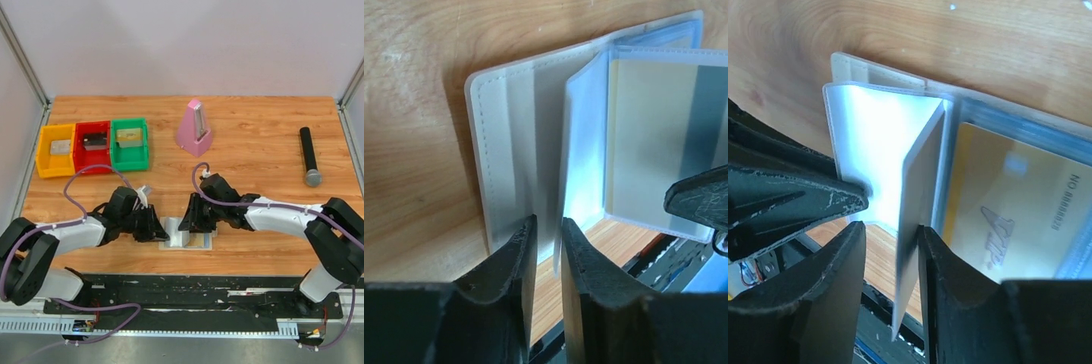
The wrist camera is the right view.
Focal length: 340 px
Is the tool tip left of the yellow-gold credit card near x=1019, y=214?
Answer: Yes.
